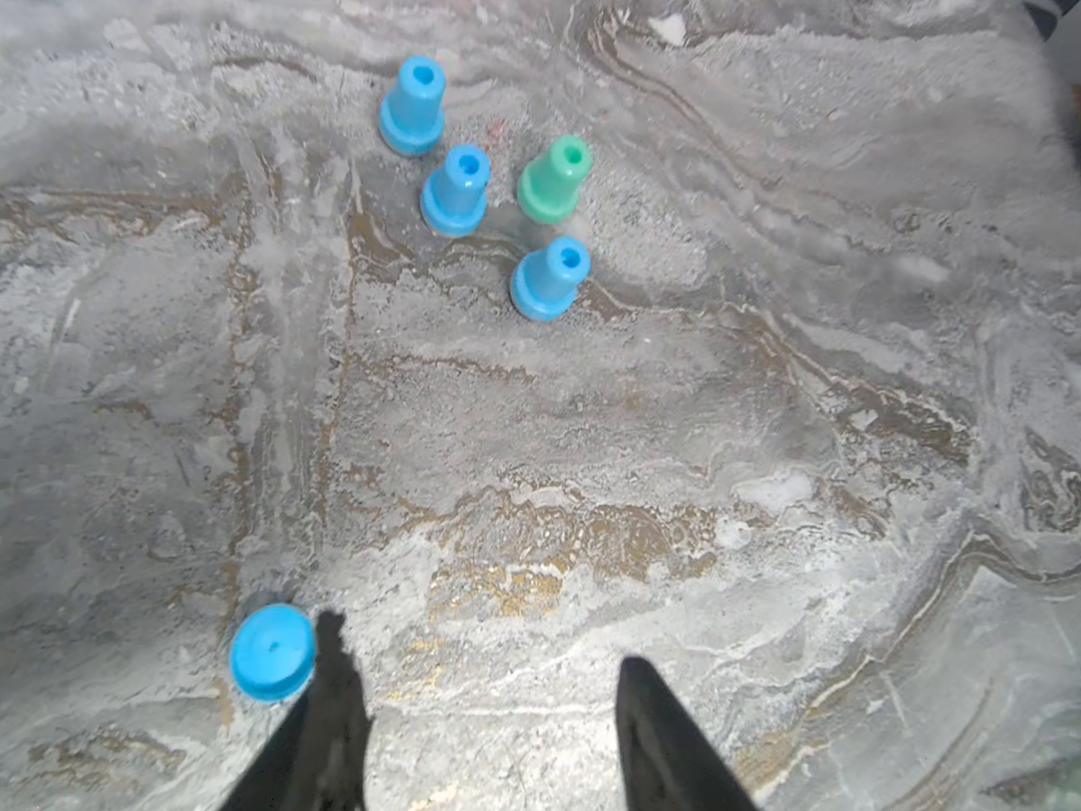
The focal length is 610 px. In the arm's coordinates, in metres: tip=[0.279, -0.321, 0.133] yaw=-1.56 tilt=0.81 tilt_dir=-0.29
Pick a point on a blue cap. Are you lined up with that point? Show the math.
Blue cap: pixel (277, 635)
Going straight down, the gripper lands at: (386, 616)
Offset right in the picture ≈ -0.035 m
Offset up in the picture ≈ -0.003 m
Picture right, in the arm's axes = (cos(yaw), sin(yaw)) = (cos(-1.56), sin(-1.56)) = (0.011, -1.000)
Picture up, in the arm's axes = (-sin(yaw), cos(yaw)) = (1.000, 0.011)
Move = offset right * picture right + offset up * picture up = -0.035 * (0.011, -1.000) + (-0.003) * (1.000, 0.011) = (-0.003, 0.035) m
Target = tip + move = (0.279, -0.321) + (-0.003, 0.035) = (0.276, -0.286) m
Length of the move = sqrt((-0.003)^2 + 0.035^2) = 0.035 m
Lined up (within 0.02 m)? 0.035 >= 0.02, so no
